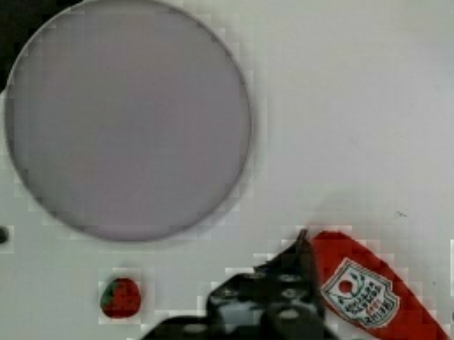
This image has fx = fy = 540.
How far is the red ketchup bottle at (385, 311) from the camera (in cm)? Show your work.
Real span ≈ 5.6 cm
Edges: (370, 332), (405, 286)
Apparent span = √((405 - 370)² + (332 - 286)²) = 58 px
Depth = focal length × real span / apparent span = 540 × 5.6 / 58 = 52.1 cm
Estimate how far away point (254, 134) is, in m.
0.54
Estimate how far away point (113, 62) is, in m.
0.51
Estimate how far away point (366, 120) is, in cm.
54.7
